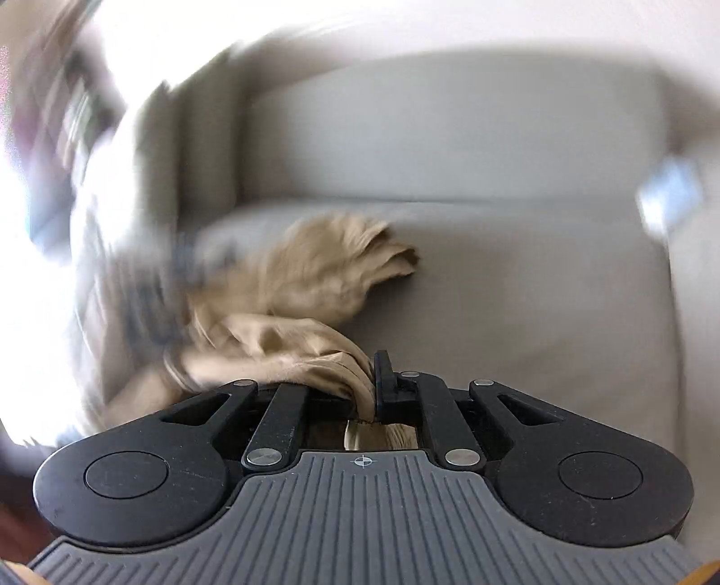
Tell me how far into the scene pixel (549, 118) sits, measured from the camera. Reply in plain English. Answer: Estimated at 16.2 in.
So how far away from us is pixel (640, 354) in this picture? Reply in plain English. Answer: It's roughly 9.1 in from the lens.
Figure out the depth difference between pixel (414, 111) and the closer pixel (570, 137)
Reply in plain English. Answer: Roughly 5.1 in.
